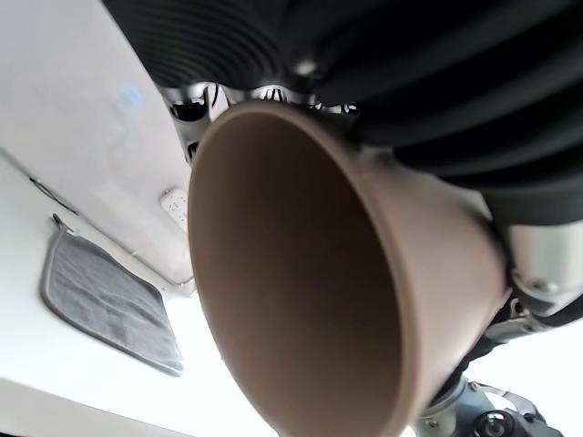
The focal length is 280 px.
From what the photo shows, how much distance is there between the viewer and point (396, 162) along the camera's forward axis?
0.063 meters

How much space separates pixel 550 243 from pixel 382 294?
6.5 centimetres

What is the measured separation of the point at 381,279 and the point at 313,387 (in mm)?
55

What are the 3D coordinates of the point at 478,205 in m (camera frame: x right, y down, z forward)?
(0.049, -0.008, 0.076)

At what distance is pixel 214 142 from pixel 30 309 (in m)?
0.321

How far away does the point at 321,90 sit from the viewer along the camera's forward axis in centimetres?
6.3

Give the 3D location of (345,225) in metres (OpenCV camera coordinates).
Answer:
(0.023, -0.005, 0.135)

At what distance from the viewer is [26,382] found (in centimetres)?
21.8

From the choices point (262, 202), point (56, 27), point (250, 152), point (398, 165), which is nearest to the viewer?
point (398, 165)

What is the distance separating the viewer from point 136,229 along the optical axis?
2.498ft

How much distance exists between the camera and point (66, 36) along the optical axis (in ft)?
1.830

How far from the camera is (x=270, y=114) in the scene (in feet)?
0.251

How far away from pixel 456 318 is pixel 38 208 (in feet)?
2.208

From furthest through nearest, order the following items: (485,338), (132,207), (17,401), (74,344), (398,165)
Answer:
1. (132,207)
2. (74,344)
3. (17,401)
4. (485,338)
5. (398,165)

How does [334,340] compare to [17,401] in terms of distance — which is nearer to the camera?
[334,340]

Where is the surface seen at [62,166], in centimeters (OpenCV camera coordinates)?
(-51.5, -15.4, 62.6)

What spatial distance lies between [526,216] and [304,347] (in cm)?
8.6

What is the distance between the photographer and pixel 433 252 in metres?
0.061

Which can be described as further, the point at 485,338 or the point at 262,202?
the point at 485,338

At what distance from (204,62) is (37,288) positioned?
0.377 m

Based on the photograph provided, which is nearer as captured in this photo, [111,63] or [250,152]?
[250,152]

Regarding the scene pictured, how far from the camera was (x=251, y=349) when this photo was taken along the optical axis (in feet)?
0.378

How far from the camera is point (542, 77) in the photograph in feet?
0.135
